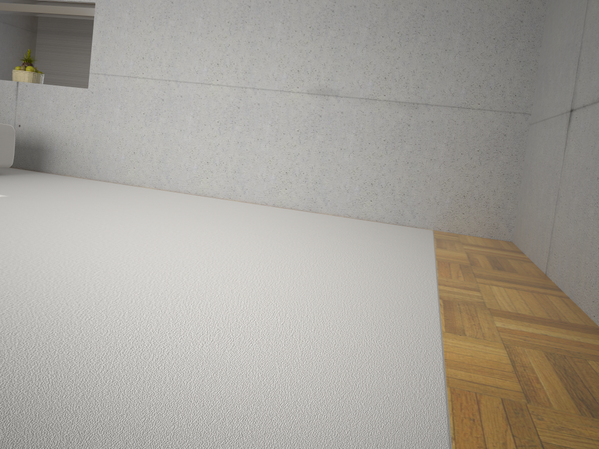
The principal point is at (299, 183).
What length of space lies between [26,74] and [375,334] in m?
6.00

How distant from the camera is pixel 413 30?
16.2ft

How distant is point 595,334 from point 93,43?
5.49m

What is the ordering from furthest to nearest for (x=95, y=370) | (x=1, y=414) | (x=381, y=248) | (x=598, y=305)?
1. (x=381, y=248)
2. (x=598, y=305)
3. (x=95, y=370)
4. (x=1, y=414)

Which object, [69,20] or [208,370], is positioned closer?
[208,370]

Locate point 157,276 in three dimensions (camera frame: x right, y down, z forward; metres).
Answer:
(-0.65, 0.42, 2.35)

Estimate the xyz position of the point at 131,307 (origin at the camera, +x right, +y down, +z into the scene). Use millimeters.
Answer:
(-621, 459, 1911)

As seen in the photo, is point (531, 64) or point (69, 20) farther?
point (69, 20)

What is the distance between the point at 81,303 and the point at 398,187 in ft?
11.9

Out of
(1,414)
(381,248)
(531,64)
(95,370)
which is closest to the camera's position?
(1,414)

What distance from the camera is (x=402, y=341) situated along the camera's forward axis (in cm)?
189

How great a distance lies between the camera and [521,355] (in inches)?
74.2

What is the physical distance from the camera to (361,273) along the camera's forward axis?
2.85 metres

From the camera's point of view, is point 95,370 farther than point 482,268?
No

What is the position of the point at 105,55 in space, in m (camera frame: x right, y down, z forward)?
(-2.16, -1.41, 5.74)

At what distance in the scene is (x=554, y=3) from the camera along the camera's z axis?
4.36 meters

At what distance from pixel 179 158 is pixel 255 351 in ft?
13.7

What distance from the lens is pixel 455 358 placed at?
1.79m

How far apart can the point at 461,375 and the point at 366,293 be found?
85 centimetres

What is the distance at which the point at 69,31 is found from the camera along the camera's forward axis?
413 inches

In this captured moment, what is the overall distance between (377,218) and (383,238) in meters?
0.95

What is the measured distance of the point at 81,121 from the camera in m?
5.84

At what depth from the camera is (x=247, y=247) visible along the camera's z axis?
3.19 metres
